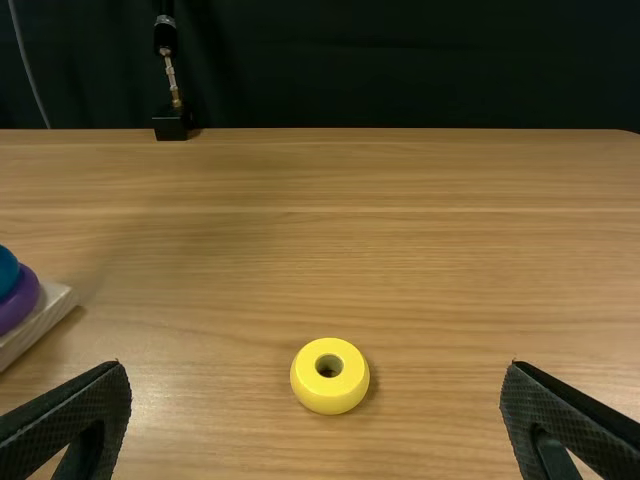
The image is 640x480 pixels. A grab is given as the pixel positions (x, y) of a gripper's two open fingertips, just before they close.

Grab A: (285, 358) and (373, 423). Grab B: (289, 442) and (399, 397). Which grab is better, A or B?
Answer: A

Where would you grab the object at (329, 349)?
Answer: [[274, 381], [385, 385]]

